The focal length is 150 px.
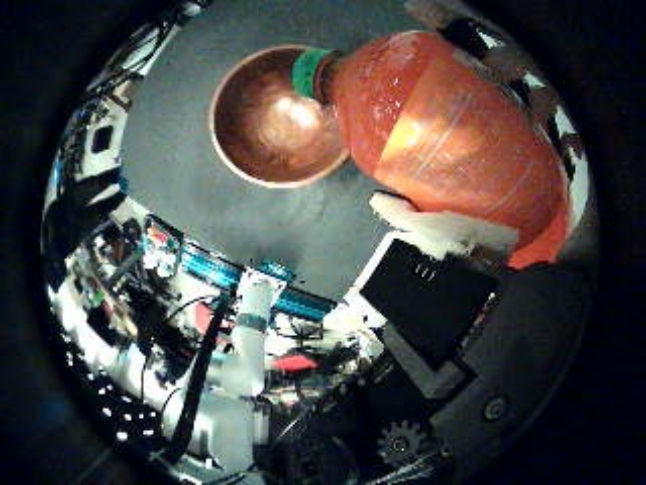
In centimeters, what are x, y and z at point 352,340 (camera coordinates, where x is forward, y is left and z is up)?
(307.2, -65.4, -226.9)

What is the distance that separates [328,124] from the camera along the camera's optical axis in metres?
0.202

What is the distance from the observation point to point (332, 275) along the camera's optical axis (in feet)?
1.239

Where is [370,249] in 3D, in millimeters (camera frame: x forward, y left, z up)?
(347, -108, -24)

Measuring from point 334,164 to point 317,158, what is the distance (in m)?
0.045

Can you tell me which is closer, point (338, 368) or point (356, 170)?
point (356, 170)

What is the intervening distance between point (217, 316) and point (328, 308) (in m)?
0.481

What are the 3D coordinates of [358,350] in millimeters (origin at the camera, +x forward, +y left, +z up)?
(3025, -804, -2541)

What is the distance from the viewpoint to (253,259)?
1.112 ft

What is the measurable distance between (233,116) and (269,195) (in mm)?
148

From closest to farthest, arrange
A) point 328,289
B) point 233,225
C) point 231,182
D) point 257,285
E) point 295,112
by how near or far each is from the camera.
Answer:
point 295,112
point 231,182
point 233,225
point 328,289
point 257,285

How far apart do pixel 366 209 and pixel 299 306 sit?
54.8 centimetres

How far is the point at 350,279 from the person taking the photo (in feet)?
1.273

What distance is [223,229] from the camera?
11.74 inches

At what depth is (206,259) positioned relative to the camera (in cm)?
44.3

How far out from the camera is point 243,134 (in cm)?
18.0

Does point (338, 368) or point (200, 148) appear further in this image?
point (338, 368)

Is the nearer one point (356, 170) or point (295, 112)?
point (295, 112)

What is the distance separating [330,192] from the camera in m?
0.281

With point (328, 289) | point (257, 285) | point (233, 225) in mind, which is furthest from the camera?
point (257, 285)

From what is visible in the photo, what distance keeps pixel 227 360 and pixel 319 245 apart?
407 millimetres

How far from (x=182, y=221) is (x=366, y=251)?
1.423ft

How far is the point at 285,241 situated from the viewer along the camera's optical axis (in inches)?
12.74
